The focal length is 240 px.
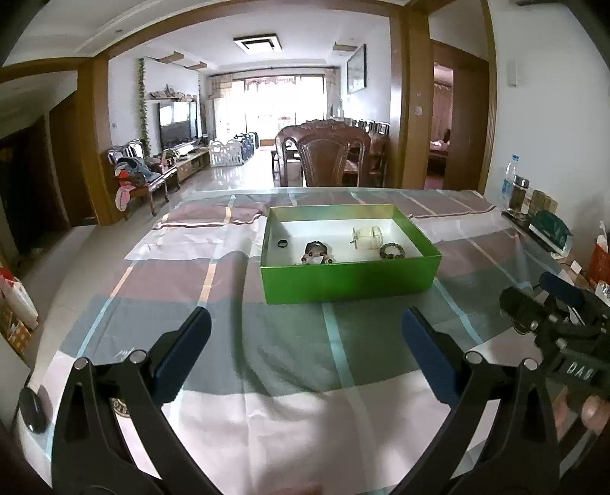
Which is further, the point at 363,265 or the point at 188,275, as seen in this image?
the point at 188,275

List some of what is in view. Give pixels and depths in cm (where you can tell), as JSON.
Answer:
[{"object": "green box", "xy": [351, 282], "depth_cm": 32.8}, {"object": "green packet", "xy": [549, 229]}, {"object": "wooden chair", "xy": [332, 160], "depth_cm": 106.0}, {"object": "pale bracelet", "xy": [367, 236]}, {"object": "table", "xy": [267, 362], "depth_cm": 25.7}, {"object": "brown bead bracelet", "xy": [392, 251]}]

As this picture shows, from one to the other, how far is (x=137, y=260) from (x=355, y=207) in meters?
0.51

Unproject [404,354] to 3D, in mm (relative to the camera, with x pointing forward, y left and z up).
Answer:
(258, -128, -146)

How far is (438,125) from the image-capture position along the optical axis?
4.64 m

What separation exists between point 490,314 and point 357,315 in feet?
0.79

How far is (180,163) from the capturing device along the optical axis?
11.461ft

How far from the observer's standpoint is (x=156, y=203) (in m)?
2.87

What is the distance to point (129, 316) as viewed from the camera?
29.6 cm

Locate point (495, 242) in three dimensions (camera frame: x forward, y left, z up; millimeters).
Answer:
(490, -520, -4)

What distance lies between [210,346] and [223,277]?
14.3cm

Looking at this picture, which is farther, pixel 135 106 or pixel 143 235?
pixel 135 106

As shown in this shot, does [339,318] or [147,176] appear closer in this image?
[339,318]

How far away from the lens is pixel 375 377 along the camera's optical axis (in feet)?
0.77

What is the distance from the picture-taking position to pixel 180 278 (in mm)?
387

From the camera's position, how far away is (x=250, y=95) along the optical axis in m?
4.98

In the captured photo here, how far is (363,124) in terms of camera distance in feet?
11.20

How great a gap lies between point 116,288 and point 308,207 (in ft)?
1.44
